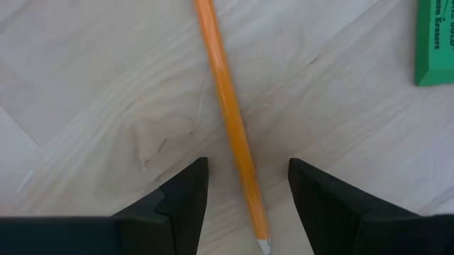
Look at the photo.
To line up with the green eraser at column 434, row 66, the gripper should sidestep right.
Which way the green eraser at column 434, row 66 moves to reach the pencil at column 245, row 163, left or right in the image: left.
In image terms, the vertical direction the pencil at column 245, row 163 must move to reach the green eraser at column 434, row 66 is up.
